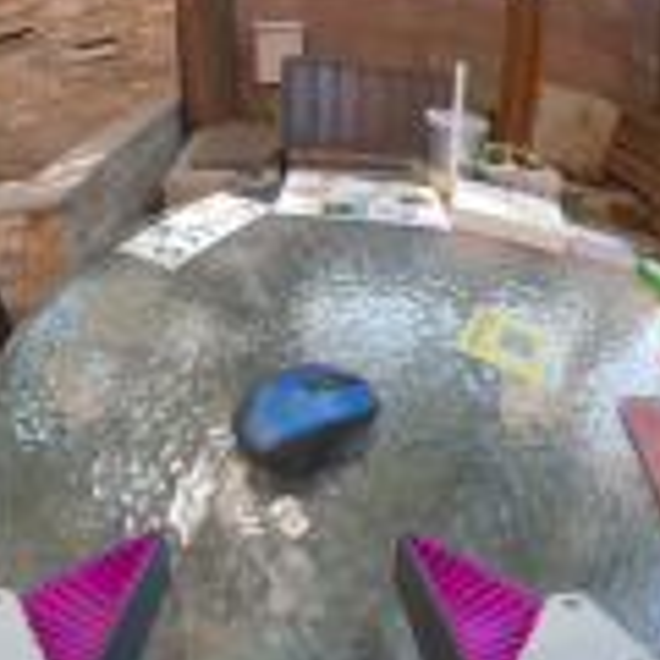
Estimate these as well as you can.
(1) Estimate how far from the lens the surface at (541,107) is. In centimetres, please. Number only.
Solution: 297.9
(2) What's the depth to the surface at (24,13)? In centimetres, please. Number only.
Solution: 227.7
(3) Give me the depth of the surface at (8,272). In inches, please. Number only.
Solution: 59.5
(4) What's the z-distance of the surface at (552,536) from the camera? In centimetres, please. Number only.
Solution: 23.9
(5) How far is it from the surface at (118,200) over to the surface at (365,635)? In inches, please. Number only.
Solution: 82.8
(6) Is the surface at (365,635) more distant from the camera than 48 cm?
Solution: Nope
